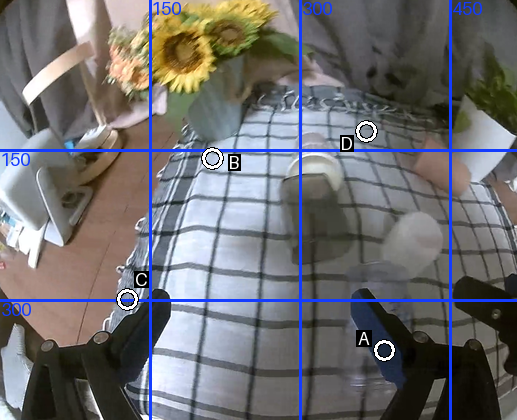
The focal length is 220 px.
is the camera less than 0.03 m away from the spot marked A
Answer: no
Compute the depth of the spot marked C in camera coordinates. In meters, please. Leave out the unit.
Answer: 0.235
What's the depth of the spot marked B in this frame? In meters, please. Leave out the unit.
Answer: 0.372
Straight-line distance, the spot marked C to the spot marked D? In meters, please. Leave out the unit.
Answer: 0.498
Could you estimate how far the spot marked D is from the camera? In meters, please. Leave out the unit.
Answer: 0.394
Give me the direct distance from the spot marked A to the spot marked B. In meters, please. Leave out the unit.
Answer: 0.362
